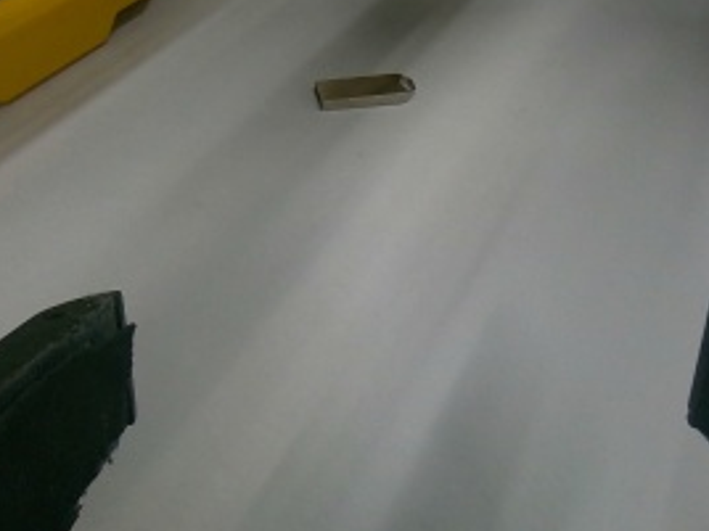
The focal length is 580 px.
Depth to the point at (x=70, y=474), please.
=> 0.074 metres
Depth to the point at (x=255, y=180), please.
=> 0.195 metres
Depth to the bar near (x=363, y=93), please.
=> 0.220 metres
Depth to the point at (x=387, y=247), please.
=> 0.184 metres
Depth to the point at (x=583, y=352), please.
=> 0.168 metres
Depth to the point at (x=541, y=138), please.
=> 0.221 metres
